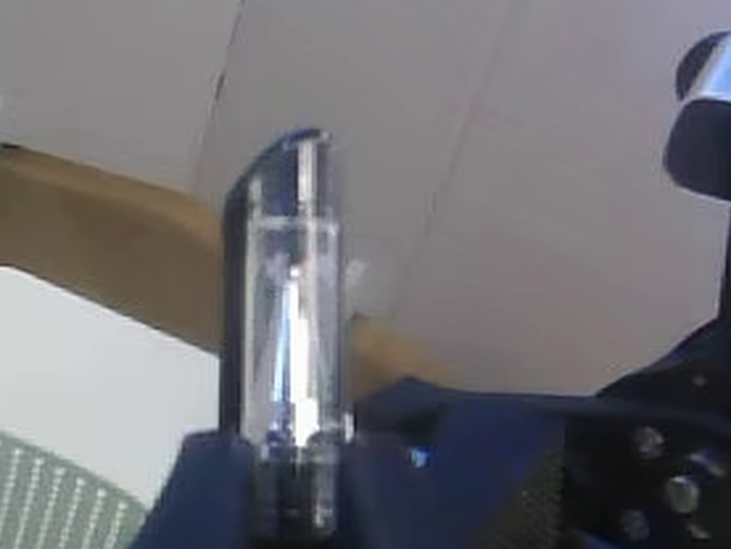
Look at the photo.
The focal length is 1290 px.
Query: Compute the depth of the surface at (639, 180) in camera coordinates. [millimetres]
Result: That's 1781 mm.
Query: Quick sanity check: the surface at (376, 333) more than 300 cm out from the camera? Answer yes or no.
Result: no
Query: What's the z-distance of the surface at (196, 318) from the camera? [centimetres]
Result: Roughly 205.1 cm from the viewpoint.
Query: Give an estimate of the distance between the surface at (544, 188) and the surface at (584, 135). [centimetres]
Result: That's roughly 10.4 cm.
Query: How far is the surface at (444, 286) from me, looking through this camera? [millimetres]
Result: That's 2009 mm.
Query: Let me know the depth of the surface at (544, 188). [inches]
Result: Estimated at 73.0 in.
